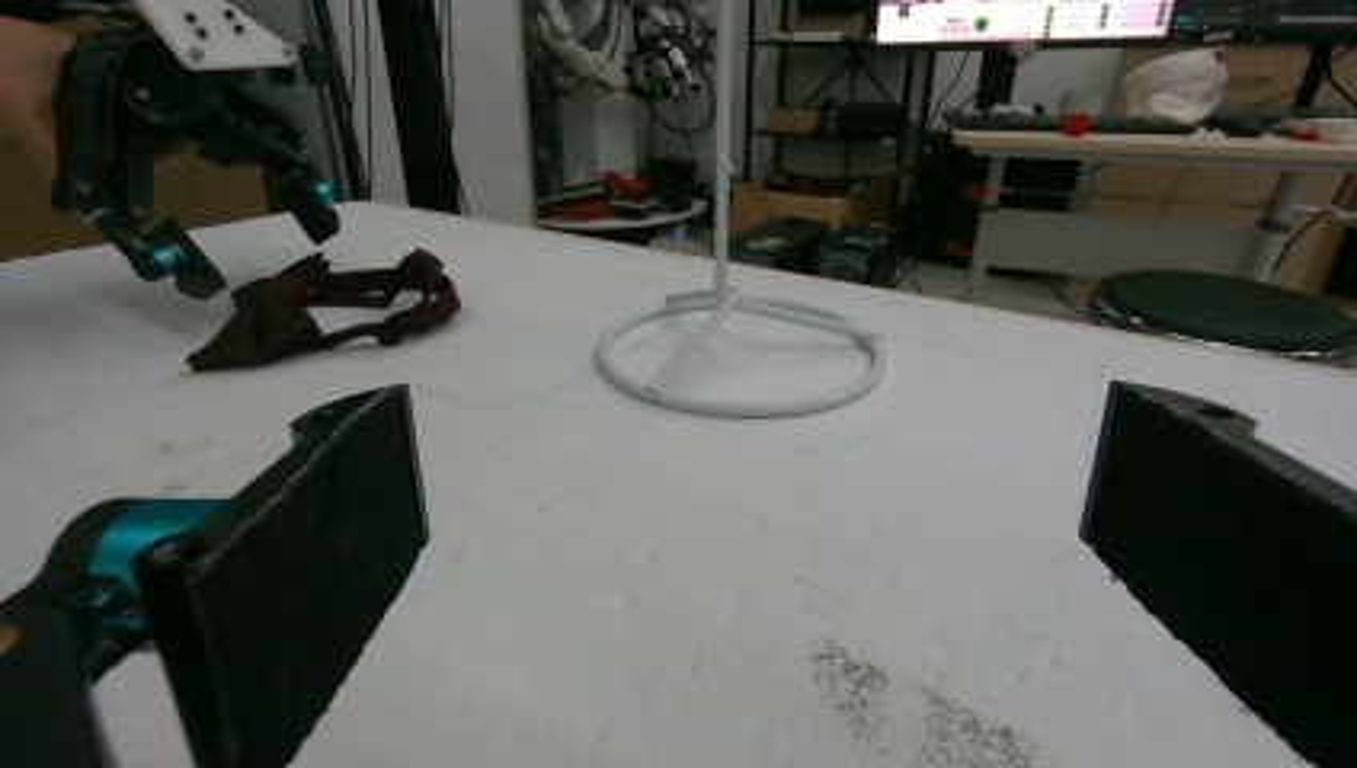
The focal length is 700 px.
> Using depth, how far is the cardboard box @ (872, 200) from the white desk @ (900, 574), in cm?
Around 270.2 cm
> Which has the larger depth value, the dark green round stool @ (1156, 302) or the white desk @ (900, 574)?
The dark green round stool
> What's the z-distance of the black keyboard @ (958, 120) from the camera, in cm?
Around 143.8 cm
